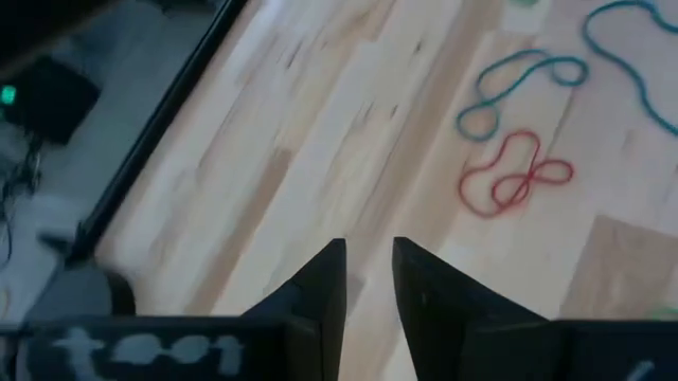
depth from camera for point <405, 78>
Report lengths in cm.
I'd estimate 34.3 cm.
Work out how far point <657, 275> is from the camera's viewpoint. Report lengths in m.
0.212 m or so.
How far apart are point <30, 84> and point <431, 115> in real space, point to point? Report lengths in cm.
About 281.9 cm apart.
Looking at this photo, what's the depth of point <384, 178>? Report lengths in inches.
Approximately 12.3 in.
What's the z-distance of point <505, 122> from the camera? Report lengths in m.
I'd estimate 0.286 m.
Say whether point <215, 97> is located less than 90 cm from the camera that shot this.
yes
